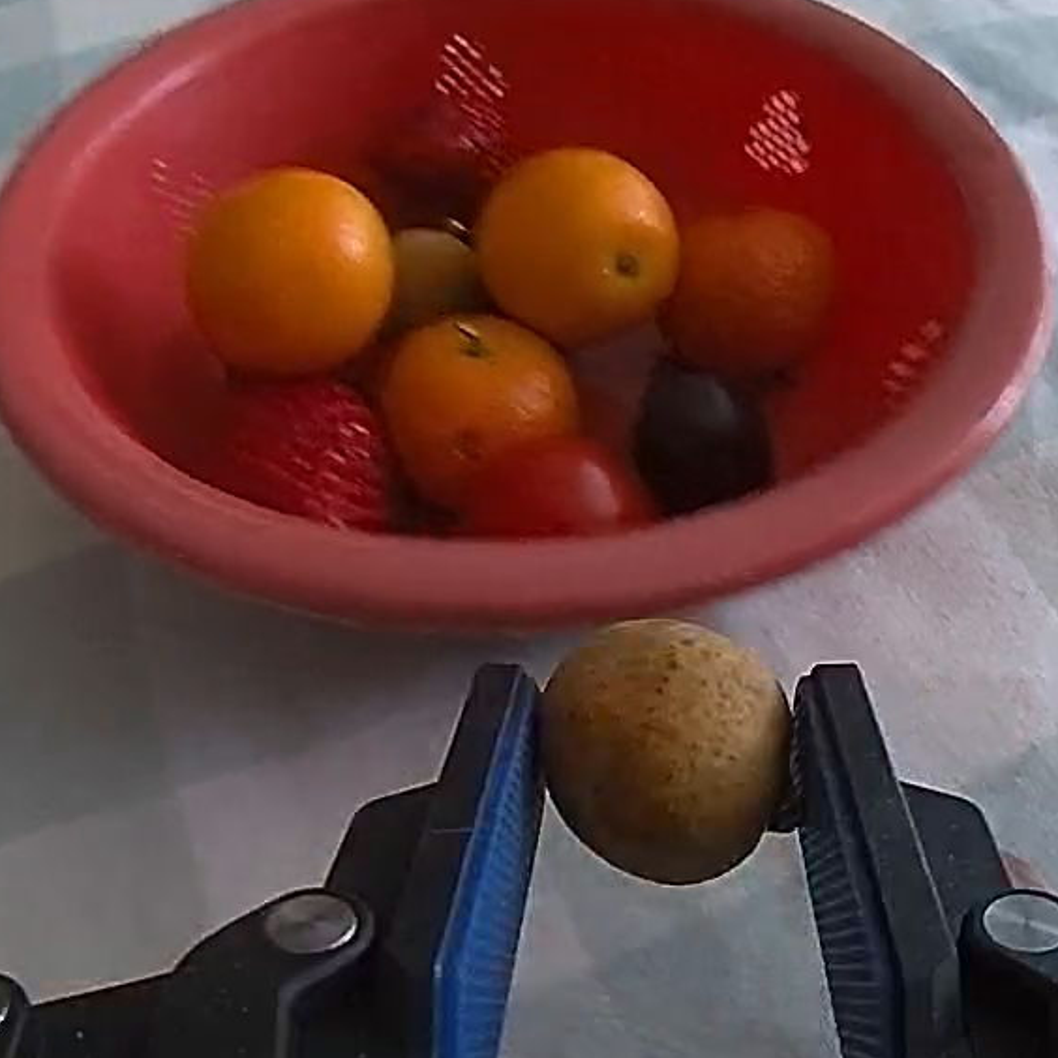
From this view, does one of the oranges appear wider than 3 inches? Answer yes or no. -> No.
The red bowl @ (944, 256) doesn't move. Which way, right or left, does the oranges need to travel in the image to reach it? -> Right.
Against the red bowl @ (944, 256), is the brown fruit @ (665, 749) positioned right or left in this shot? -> Left.
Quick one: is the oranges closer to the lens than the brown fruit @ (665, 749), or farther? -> Farther.
